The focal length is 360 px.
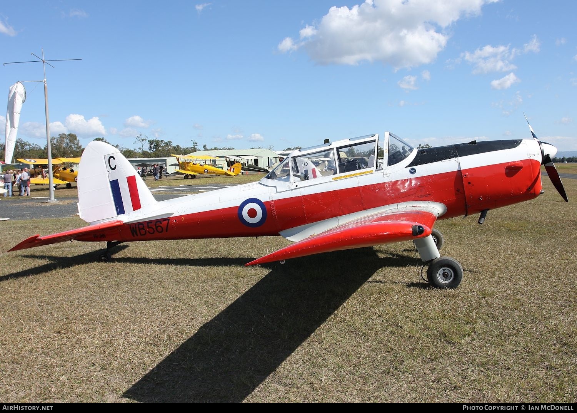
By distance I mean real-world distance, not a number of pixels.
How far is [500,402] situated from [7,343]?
484 centimetres

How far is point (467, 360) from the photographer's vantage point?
336 centimetres

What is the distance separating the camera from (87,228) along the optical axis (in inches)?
255

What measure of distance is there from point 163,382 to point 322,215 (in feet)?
11.4

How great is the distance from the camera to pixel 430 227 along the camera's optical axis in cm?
443

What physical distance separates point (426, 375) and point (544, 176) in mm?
35404

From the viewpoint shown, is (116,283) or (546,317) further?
(116,283)

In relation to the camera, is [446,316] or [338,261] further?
[338,261]

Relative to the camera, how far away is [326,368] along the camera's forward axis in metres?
3.34

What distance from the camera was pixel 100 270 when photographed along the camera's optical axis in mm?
6414

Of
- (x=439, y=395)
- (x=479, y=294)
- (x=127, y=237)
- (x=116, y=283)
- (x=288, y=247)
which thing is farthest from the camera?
(x=127, y=237)

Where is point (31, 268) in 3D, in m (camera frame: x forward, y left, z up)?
(6.52, 4.67, -1.13)

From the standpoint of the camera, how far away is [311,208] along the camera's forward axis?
5.93m

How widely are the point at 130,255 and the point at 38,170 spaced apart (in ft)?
97.8

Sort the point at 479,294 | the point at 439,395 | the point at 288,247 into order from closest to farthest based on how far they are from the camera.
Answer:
the point at 439,395
the point at 288,247
the point at 479,294

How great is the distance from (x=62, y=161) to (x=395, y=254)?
29.6m

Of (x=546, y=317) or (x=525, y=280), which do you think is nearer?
(x=546, y=317)

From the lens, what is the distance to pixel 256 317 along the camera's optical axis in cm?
443

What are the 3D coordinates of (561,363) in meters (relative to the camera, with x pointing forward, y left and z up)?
(3.22, -2.46, -1.41)

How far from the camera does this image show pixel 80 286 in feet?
18.5

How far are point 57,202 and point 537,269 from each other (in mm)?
19231

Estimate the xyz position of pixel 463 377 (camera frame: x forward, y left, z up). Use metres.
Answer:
(3.11, -1.52, -1.48)

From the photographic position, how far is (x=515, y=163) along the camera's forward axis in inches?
221
